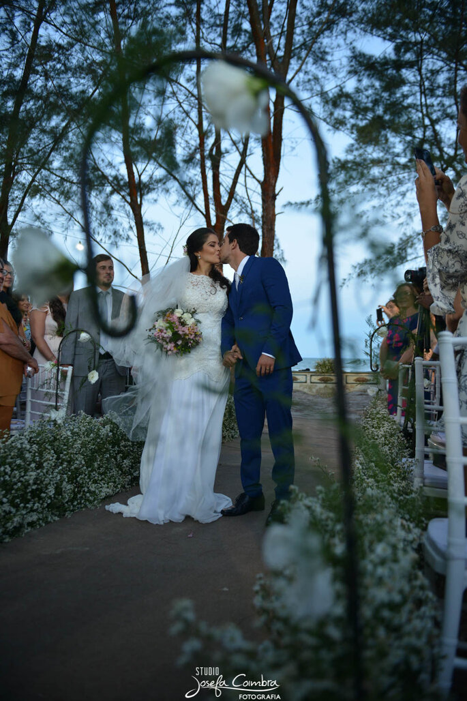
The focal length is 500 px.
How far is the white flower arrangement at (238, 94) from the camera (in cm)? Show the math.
Edges: (225, 62), (225, 130)
Physical span: about 10.5 cm
Span in pixels = 130 - 62 = 68 px
Depth = focal length * physical span / span in pixels = 500 * 10.5 / 68 = 77.2 cm
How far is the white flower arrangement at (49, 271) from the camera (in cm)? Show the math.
Edges: (18, 235), (72, 289)
Physical span: about 9.3 cm
Span in pixels = sqrt((72 - 18)^2 + (289 - 235)^2) = 76 px
Depth = focal length * physical span / span in pixels = 500 * 9.3 / 76 = 61.2 cm
